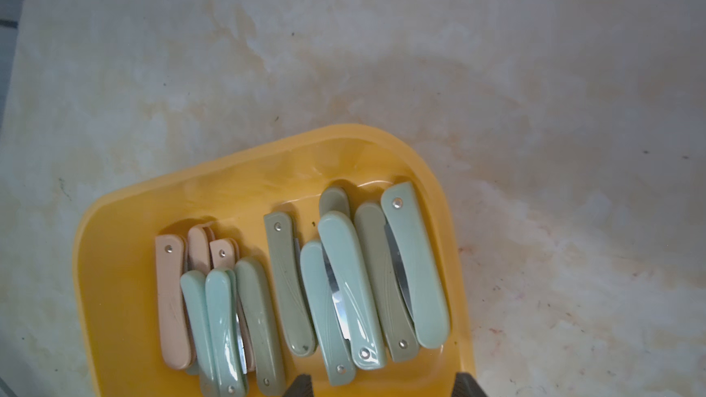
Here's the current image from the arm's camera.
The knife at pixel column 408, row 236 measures 2.6cm across.
